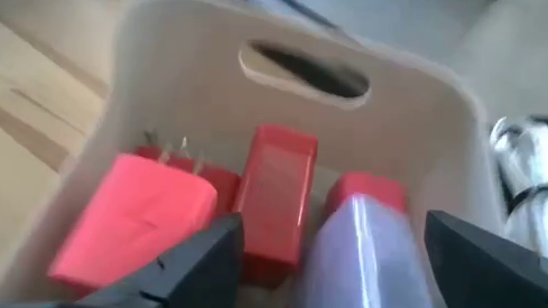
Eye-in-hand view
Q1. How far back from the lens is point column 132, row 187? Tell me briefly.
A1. The camera is 11.4 cm from point column 132, row 187.

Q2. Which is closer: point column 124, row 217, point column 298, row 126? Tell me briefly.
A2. Looks like point column 124, row 217.

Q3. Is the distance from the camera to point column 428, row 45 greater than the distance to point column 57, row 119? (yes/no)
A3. yes

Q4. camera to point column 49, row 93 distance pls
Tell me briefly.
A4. Close to 20.5 cm.

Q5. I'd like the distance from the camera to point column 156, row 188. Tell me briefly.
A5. 11.5 cm.

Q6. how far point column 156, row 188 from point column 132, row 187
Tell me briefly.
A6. Around 0.7 cm.

